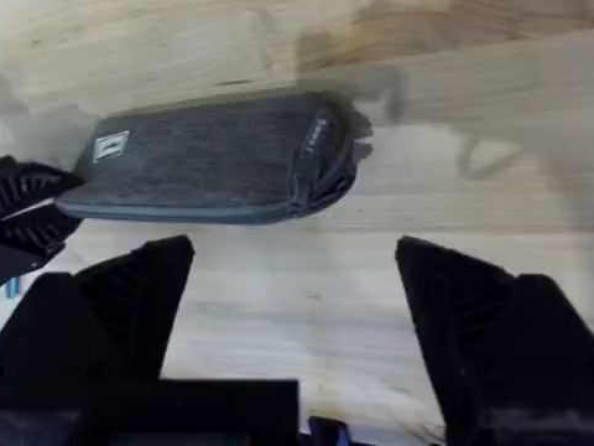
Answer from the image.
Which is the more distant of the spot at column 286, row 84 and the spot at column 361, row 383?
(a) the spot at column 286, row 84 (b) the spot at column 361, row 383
(b)
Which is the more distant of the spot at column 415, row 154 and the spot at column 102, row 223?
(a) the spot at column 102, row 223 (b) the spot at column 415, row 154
(a)
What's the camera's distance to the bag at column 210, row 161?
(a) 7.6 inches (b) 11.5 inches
(b)
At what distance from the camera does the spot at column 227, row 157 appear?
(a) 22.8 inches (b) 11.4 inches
(b)
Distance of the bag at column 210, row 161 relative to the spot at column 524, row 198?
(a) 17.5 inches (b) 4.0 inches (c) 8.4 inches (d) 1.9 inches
(c)
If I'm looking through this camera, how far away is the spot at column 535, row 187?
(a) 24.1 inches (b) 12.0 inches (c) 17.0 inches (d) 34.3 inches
(b)
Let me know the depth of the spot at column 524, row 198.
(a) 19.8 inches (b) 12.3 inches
(b)
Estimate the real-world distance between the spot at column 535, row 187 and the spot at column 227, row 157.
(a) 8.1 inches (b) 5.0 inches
(a)
